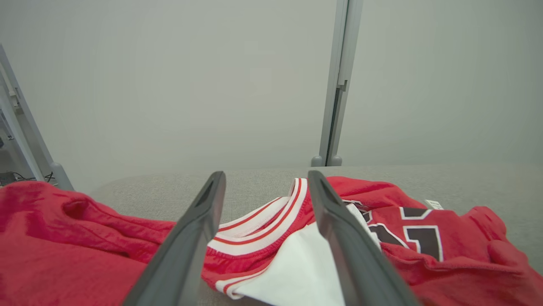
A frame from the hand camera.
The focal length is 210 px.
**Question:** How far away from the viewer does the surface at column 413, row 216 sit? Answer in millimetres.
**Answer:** approx. 186 millimetres

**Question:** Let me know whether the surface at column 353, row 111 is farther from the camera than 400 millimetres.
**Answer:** yes

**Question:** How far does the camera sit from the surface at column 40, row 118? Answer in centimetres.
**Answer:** approx. 62.5 centimetres

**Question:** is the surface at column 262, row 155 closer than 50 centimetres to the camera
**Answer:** no

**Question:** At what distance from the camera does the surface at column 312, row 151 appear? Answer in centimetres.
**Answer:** approx. 73.7 centimetres

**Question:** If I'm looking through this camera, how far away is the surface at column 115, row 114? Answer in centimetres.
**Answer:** approx. 63.8 centimetres

